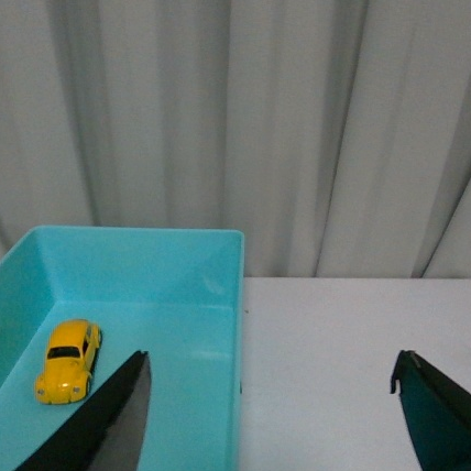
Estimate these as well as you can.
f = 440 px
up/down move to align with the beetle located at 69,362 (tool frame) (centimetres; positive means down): 21
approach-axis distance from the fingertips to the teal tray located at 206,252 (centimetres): 36
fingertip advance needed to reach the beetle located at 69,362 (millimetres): 225
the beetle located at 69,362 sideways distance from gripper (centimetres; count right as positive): -15
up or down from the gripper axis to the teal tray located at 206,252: down
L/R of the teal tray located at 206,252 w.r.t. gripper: left
